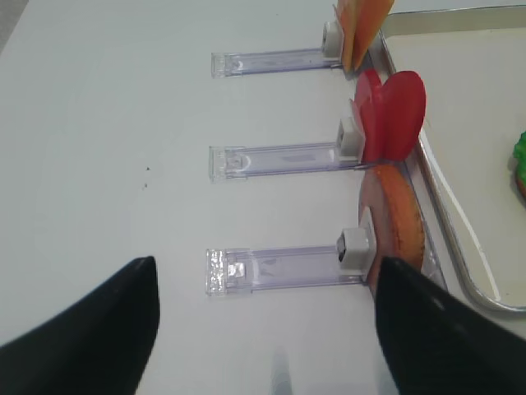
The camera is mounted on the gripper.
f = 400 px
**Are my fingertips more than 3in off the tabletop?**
yes

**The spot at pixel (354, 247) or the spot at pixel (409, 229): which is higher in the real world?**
The one that's higher is the spot at pixel (409, 229).

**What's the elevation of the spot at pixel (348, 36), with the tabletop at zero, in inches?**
Relative to the tabletop, the height of the spot at pixel (348, 36) is 1.9in.

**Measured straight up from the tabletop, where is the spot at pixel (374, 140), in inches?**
Relative to the tabletop, the height of the spot at pixel (374, 140) is 2.1in.

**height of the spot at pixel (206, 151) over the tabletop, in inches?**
Measured up from the tabletop, the spot at pixel (206, 151) is at 0.0in.

